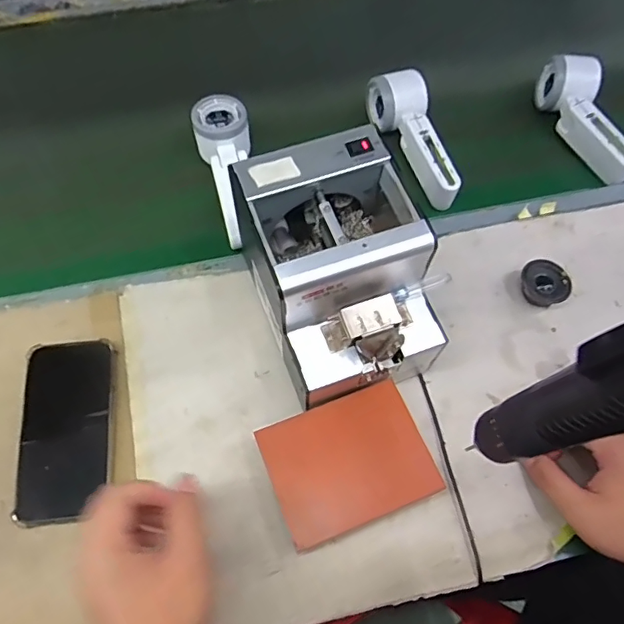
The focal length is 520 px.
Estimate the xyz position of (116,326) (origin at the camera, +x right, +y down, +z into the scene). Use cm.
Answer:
(-19.1, 1.6, 50.7)

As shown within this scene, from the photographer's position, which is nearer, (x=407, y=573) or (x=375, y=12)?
(x=407, y=573)

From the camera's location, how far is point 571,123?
24.53 inches

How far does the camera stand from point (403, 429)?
0.43 metres

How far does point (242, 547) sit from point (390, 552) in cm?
12.5

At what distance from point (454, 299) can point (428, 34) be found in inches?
20.98

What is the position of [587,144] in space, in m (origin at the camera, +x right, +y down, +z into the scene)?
(0.319, -0.192, 0.615)

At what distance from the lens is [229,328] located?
51.2 cm

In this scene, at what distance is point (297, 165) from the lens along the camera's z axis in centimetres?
41.7

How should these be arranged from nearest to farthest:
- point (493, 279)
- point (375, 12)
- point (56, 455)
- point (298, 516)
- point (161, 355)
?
point (298, 516) → point (56, 455) → point (161, 355) → point (493, 279) → point (375, 12)

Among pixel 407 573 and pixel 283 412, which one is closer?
pixel 407 573

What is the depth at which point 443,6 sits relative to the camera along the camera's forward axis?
2.726 feet

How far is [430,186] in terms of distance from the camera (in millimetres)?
591

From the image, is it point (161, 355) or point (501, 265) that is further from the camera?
point (501, 265)

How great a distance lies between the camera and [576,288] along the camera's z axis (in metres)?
0.54

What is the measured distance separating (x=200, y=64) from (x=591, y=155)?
1.792 feet

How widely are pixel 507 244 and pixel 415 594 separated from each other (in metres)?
0.36

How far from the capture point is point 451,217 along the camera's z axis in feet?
1.93

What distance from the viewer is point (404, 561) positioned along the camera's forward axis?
0.42 metres

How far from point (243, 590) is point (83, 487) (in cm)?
16.1

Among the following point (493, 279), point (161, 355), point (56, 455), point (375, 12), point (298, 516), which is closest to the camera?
point (298, 516)

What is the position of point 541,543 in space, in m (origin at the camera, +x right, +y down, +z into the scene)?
(0.193, 0.196, 0.421)

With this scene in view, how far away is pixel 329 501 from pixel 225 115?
16.68 inches
